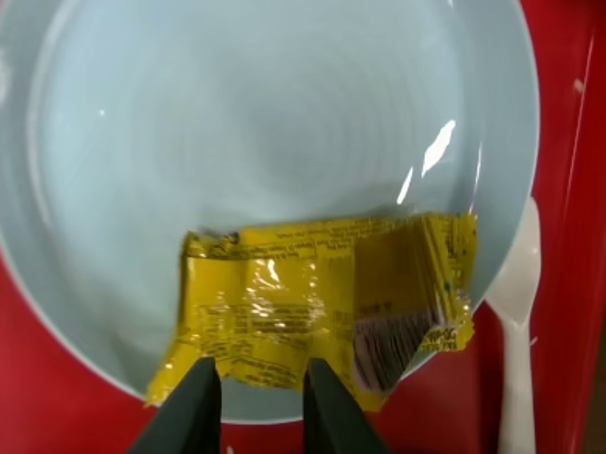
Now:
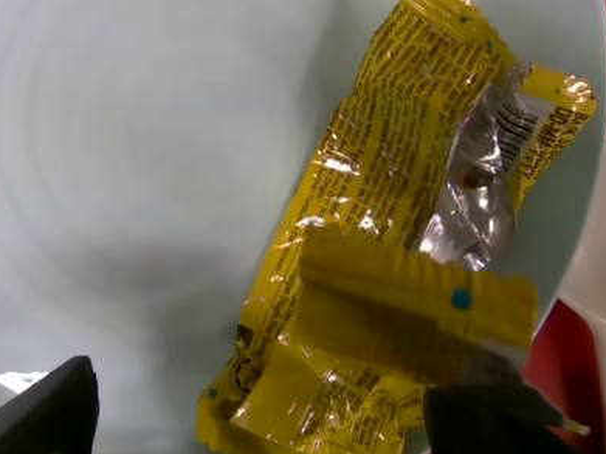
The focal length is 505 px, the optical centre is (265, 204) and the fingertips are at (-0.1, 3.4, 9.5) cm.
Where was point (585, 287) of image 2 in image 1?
[503, 295]
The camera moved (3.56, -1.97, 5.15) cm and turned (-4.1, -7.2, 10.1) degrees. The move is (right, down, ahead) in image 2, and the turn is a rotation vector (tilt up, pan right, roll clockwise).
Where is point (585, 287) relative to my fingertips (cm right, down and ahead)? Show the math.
In image 1: (503, 295)
Lens distortion: small
With the camera's turn undone = (503, 295) rotated by (4.1, 7.2, -10.1) degrees = (594, 212)
Disparity in y = 212 - 287 = -75 px
Pixels from centre = 212 - 204 = 8 px
Depth = (focal length * move down - pixels from centre * move ahead) / disparity = (505 * (-1.97) - 8 * 5.15) / (-75) = (-994.85 - 41.2) / (-75) = -1036.05 / (-75) = 13.8 cm
Right of the camera = (x - centre x) * depth / focal length = (585 - 265) * 13.8 / 505 = 8.7 cm
Down from the camera = (y - centre y) * depth / focal length = (287 - 204) * 13.8 / 505 = 2.3 cm
Offset = (right, down, depth) - fingertips = (8.7, 2.3, 13.8) - (-0.1, 3.4, 9.5) = (8.8, -1.1, 4.3) cm
If I closed now, would that point be between the fingertips? no
